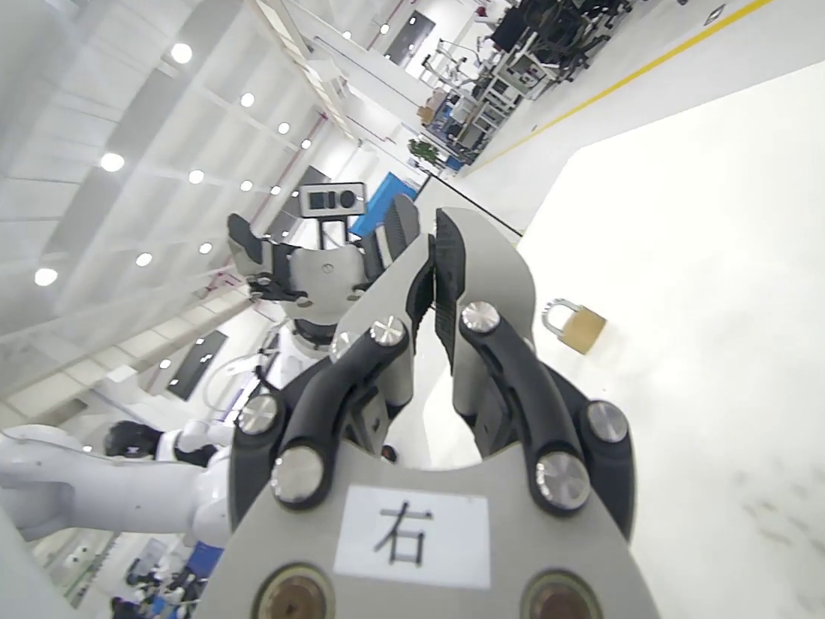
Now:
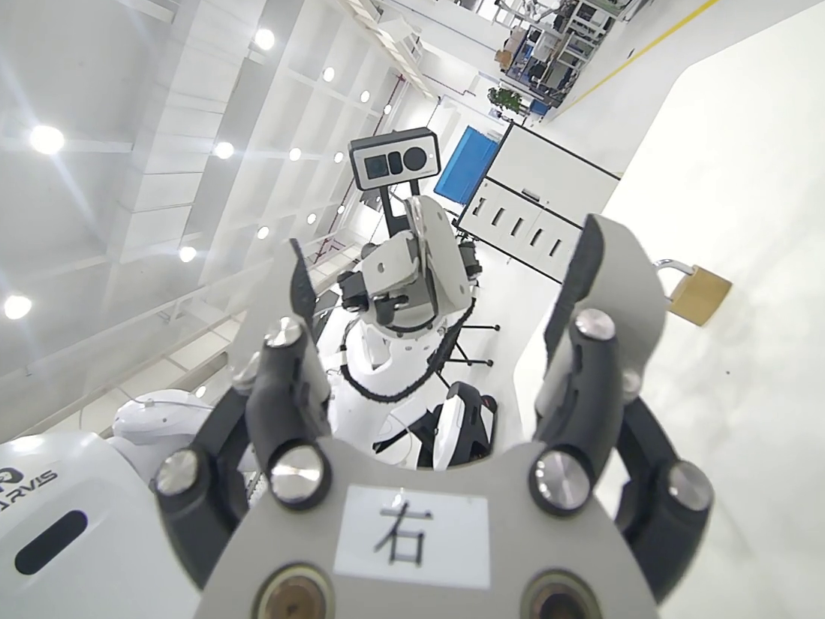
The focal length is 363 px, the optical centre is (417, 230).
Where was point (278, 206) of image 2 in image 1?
[172, 229]
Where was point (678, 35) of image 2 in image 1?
[567, 118]
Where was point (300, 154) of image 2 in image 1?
[202, 177]
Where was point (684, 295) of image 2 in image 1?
[572, 328]
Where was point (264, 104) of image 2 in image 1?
[172, 119]
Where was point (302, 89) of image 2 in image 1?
[215, 110]
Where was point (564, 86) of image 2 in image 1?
[477, 147]
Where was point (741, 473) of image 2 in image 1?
hidden
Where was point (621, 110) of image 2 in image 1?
[519, 174]
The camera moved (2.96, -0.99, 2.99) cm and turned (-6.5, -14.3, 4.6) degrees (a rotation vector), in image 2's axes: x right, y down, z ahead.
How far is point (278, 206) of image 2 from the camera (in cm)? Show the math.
Match in image 1: (172, 229)
Lens distortion: too large to triangulate
Depth by eye ≈ 582.7 cm
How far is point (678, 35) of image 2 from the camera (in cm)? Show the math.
Match in image 1: (567, 118)
Lens distortion: small
Corrected for the turn = (567, 118) rotated by (6.5, 14.3, -4.6) degrees = (685, 31)
Parallax in x = 685 - 678 = 7 px, too small to triangulate
Depth by eye ≈ 288.9 cm
